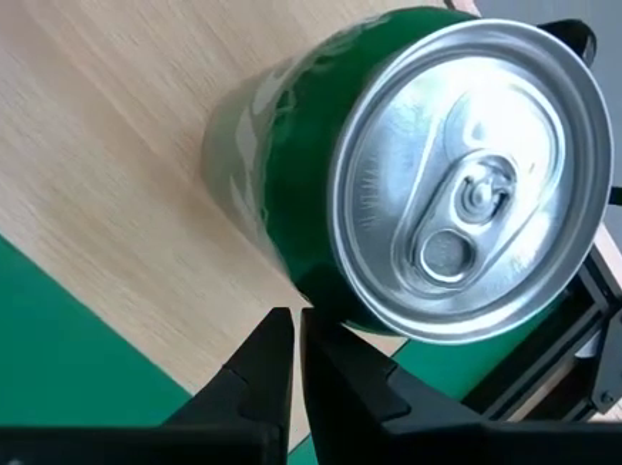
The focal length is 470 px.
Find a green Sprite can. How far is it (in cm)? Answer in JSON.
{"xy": [407, 154], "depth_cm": 8.7}
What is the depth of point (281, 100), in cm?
10.1
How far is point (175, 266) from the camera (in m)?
0.194
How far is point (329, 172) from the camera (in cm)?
8.5
